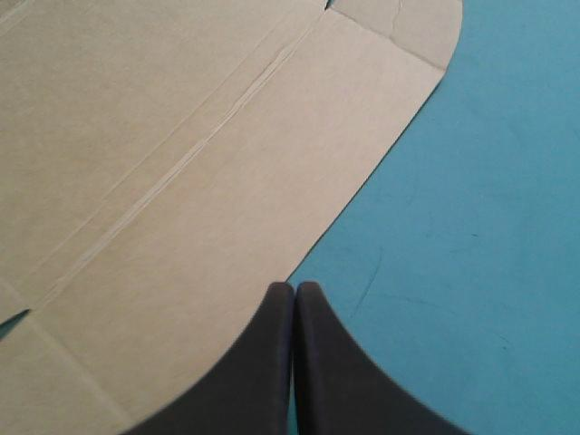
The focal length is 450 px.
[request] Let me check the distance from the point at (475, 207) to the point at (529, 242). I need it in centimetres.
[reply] 3.6 cm
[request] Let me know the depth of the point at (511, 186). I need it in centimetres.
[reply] 28.5 cm
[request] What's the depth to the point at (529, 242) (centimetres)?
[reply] 27.0 cm
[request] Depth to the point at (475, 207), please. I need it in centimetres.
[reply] 27.8 cm
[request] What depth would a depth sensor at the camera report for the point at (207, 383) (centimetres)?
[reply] 7.3 cm
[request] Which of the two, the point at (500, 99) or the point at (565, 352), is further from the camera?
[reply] The point at (500, 99)
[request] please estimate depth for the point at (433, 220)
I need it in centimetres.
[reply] 27.3 cm
